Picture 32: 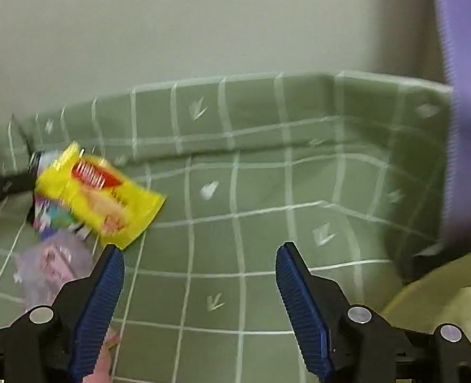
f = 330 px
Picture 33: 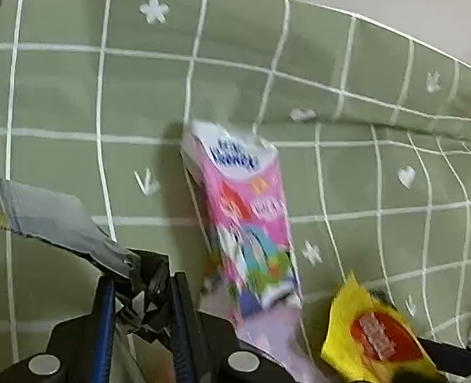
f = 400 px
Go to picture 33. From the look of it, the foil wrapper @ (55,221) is 9.4 cm from the camera.
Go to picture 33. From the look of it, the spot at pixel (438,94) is 25.5 cm from the camera.
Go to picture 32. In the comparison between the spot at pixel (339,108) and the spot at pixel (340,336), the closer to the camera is the spot at pixel (340,336).
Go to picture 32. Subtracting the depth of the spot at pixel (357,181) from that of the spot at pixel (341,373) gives -20.0 cm.
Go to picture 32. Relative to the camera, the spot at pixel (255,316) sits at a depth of 24.2 cm.
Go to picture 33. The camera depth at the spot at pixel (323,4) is 23.0 cm.
